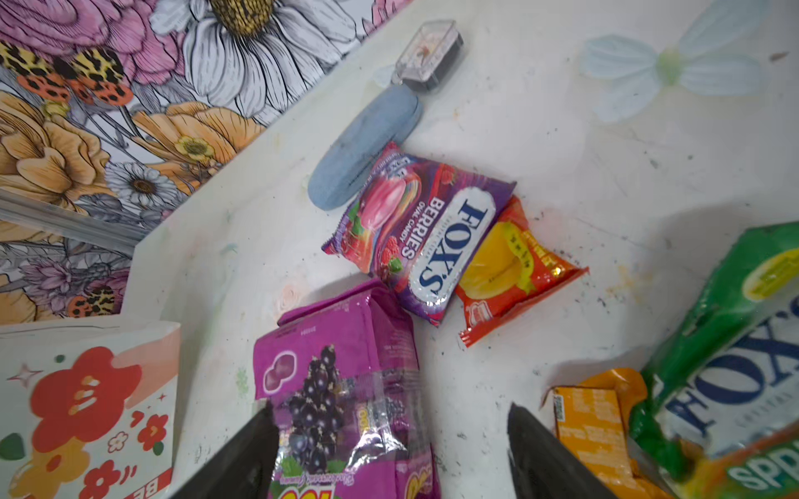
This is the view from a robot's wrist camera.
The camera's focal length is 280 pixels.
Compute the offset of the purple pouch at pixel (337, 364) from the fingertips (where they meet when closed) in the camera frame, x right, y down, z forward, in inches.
(-1.5, 0.6, 4.1)
